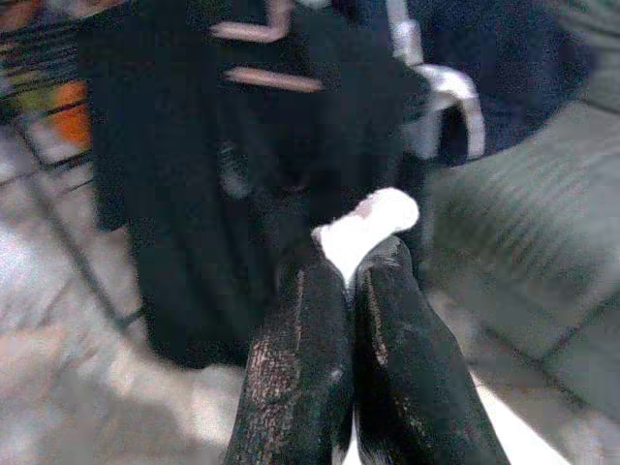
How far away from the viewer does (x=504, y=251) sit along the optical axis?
2.119 ft

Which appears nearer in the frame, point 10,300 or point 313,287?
point 313,287

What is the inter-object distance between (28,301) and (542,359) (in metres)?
1.140

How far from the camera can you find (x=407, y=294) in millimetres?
67

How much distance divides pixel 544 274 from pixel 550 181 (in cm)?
15.7

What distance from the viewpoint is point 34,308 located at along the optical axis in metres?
0.896

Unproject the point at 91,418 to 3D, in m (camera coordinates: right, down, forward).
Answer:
(-0.432, 0.363, 0.753)

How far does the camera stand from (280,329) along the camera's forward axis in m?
0.063

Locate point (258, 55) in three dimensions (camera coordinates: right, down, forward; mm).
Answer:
(-51, -161, 357)

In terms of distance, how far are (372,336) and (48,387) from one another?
3.145 feet

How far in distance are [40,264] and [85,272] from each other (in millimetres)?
299

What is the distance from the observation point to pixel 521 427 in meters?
0.781

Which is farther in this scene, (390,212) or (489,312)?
(489,312)

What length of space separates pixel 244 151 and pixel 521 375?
783 millimetres

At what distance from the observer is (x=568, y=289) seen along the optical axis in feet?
1.926

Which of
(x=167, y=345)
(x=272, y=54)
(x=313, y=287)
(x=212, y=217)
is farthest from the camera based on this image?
(x=167, y=345)

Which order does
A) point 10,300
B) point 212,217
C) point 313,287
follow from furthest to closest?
point 10,300 → point 212,217 → point 313,287

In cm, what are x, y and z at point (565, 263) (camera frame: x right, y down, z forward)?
(37.4, 4.7, 58.1)

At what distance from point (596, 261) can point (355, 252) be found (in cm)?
62.1

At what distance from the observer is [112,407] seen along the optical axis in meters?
0.766

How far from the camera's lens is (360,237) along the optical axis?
8.2 centimetres

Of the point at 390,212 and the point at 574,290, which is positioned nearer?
the point at 390,212

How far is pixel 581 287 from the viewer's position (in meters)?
0.572
